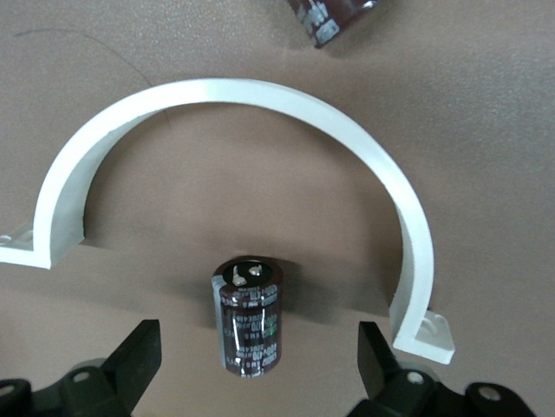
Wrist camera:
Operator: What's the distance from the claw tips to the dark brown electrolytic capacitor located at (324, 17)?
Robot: Around 13.8 centimetres, I'd say.
